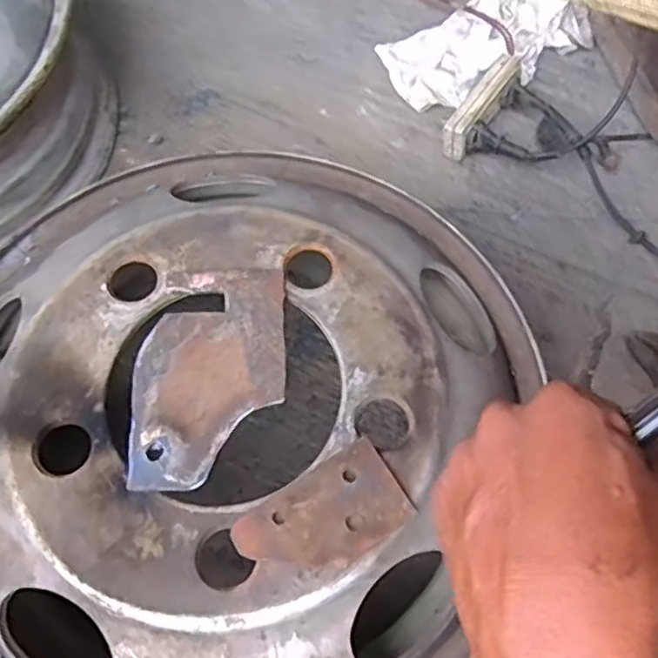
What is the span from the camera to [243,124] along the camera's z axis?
776 millimetres

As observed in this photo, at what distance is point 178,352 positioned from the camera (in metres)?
0.420

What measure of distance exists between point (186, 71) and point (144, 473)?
1.946 feet

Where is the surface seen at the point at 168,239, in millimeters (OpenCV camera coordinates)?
(-115, -64, 464)

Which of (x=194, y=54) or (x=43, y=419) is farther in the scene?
(x=194, y=54)

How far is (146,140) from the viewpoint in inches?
29.98

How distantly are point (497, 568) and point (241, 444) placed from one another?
43.3cm

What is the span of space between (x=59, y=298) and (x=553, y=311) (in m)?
0.485

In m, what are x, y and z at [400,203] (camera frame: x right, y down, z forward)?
(0.058, -0.102, 0.526)

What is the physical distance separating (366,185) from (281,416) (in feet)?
0.782

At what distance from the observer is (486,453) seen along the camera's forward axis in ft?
0.763

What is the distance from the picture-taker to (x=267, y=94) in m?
0.805

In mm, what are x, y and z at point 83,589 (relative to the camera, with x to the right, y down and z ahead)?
(-138, 146, 365)

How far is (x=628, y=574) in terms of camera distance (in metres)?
0.193

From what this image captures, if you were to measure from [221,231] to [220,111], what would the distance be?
0.376 metres

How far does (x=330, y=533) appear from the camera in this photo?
37.3cm

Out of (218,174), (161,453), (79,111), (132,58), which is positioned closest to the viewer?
(161,453)

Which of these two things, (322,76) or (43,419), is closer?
(43,419)

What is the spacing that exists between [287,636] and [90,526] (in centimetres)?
13.0

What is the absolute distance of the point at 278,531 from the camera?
0.372 metres

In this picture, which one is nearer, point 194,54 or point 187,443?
point 187,443

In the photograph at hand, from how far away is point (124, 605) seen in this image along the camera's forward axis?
36.1 centimetres

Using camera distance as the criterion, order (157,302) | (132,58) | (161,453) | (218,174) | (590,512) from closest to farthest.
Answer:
1. (590,512)
2. (161,453)
3. (157,302)
4. (218,174)
5. (132,58)
